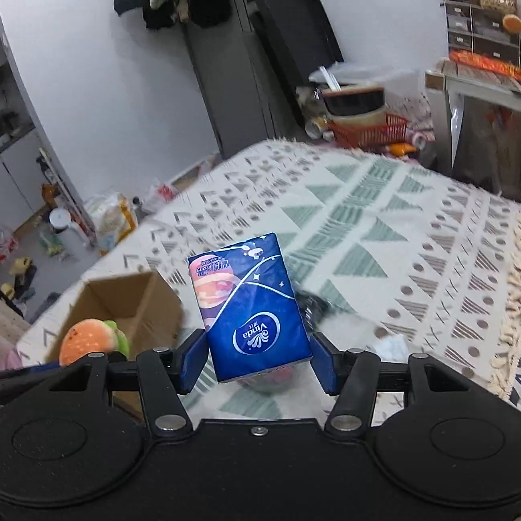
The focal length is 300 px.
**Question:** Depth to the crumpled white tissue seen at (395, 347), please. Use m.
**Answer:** Close to 0.297 m.

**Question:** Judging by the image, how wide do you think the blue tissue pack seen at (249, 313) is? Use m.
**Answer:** My estimate is 0.044 m.

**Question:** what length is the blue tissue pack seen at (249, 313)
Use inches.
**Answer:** Around 2.5 in long.

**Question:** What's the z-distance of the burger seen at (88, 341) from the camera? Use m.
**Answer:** Close to 0.172 m.

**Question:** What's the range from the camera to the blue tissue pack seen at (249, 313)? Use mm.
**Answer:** About 134 mm.

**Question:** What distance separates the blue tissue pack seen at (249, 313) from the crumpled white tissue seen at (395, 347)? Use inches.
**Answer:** Around 9.2 in.

